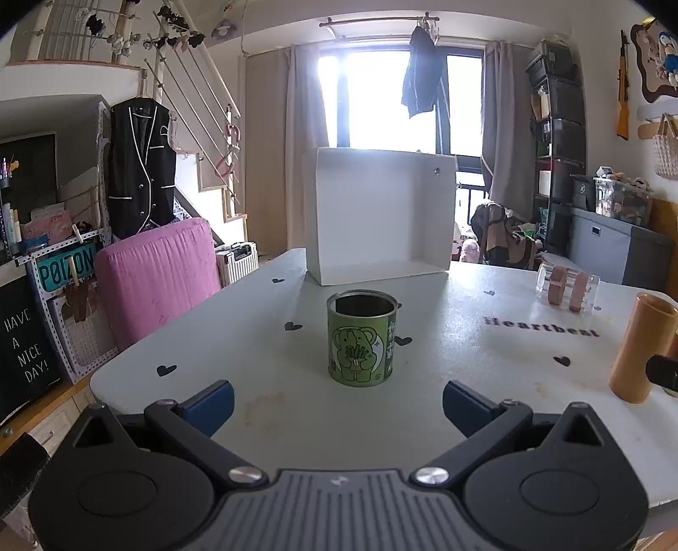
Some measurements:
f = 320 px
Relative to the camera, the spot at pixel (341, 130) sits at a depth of 8.0 feet.
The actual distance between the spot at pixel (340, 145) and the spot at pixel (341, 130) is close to 0.4 feet.
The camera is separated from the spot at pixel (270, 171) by 8.4 feet.
